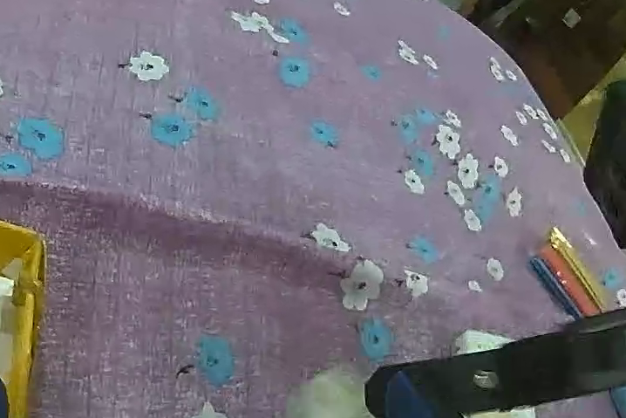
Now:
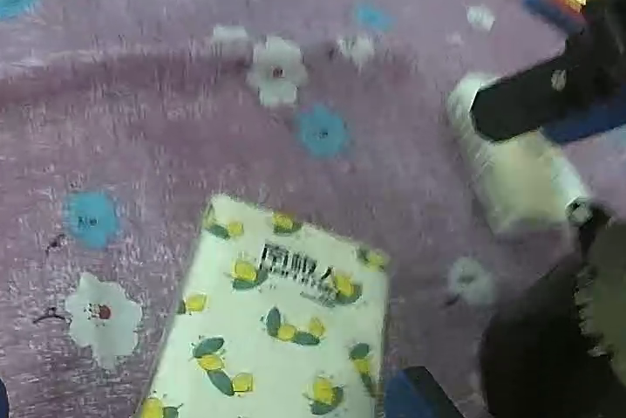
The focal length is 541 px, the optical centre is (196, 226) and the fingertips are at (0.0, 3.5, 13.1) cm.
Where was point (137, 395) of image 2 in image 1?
out of view
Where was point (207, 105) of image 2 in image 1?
[308, 294]
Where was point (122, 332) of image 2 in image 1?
out of view
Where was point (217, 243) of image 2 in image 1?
[321, 409]
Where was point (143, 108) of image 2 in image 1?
[264, 281]
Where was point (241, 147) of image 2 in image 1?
[325, 336]
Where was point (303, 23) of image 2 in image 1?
[379, 240]
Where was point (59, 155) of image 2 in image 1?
[197, 296]
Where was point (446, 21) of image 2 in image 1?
[473, 267]
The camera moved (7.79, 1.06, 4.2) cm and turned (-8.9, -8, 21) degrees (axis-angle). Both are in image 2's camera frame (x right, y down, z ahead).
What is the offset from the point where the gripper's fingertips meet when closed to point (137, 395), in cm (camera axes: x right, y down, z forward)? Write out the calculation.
Match in image 1: out of view, so can't triangulate
Depth by eye ≈ 13.3 cm
Right of the camera ≈ -1.5 cm
Down from the camera ≈ 4.3 cm
From the fingertips = (right, down, depth) − fingertips = (-1.5, 4.3, 13.3) − (0.0, 3.5, 13.1) = (-1.5, 0.8, 0.2) cm
Would closing now pinch that exact spot? yes
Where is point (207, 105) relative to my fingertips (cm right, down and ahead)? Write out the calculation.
Match in image 1: (308, 294)
Lens distortion: small
Corrected for the turn = (308, 294) rotated by (8.9, 8, -21) degrees = (390, 152)
Parallax in x = 390 − 207 = 183 px
Pixels from centre = 390 − 196 = 194 px
Depth = (focal length × move right − pixels from centre × move ahead) ÷ parallax = (541 × 7.79 − 194 × 4.2) ÷ 183 = (4214.39 − 814.8) ÷ 183 = 3399.59 ÷ 183 = 18.6 cm
Right of the camera = (x − centre x) × depth ÷ focal length = (207 − 196) × 18.6 ÷ 541 = 0.4 cm
Down from the camera = (y − centre y) × depth ÷ focal length = (105 − 226) × 18.6 ÷ 541 = -4.2 cm
From the fingertips = (right, down, depth) − fingertips = (0.4, -4.2, 18.6) − (0.0, 3.5, 13.1) = (0.4, -7.7, 5.5) cm
Would closing now pinch that exact spot? no
